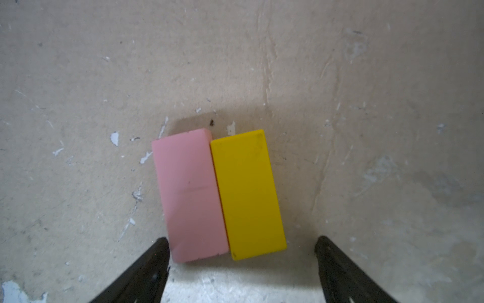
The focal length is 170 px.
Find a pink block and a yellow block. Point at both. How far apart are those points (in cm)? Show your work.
Pink block: pixel (182, 155), depth ~ 8.8 cm
Yellow block: pixel (256, 236), depth ~ 8.6 cm
Difference in the image plane ~ 5.4 cm
Depth difference = 8.8 - 8.6 = 0.2 cm
Total distance = sqrt(difference in the image plane**2 + depth difference**2) = sqrt(5.4**2 + 0.2**2) = 5.4 cm
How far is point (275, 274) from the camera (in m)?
0.099
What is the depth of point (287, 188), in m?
0.100
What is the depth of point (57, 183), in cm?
10.5
